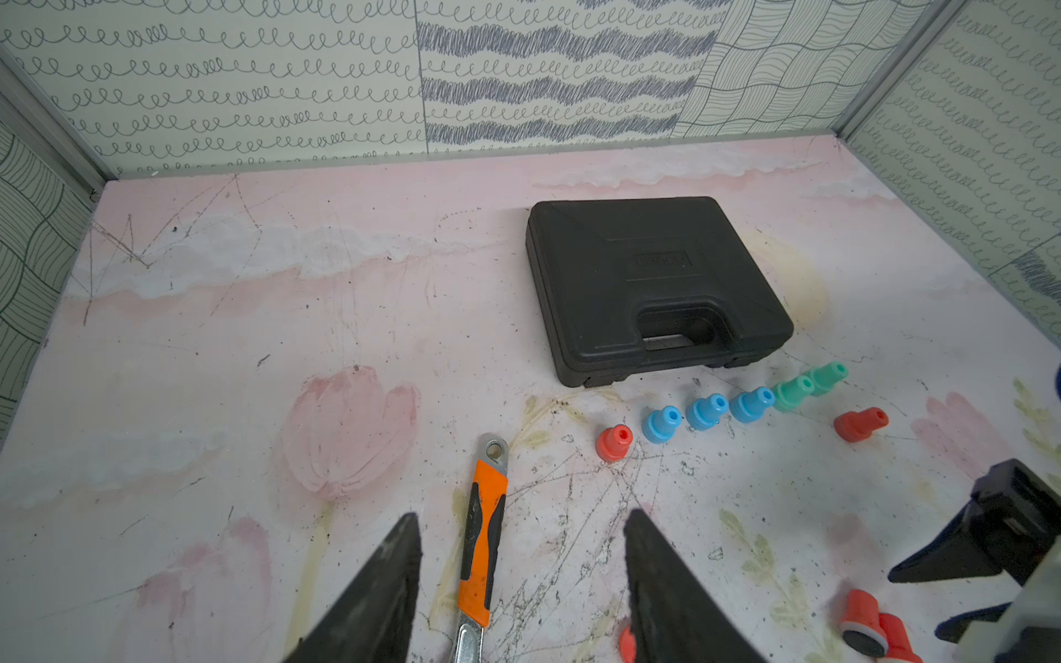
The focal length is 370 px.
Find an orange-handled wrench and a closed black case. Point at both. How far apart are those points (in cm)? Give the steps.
Orange-handled wrench: at (482, 545), depth: about 27.5 cm
Closed black case: at (653, 280), depth: about 36.2 cm
Offset in the image plane: about 24.9 cm
Depth offset = 36.2 - 27.5 = 8.7 cm
Total distance = sqrt(offset in the image plane^2 + depth offset^2) = sqrt(24.9^2 + 8.7^2) = 26.4 cm
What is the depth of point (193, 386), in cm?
32.1
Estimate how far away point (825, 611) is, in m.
0.294
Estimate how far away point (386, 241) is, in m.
0.429
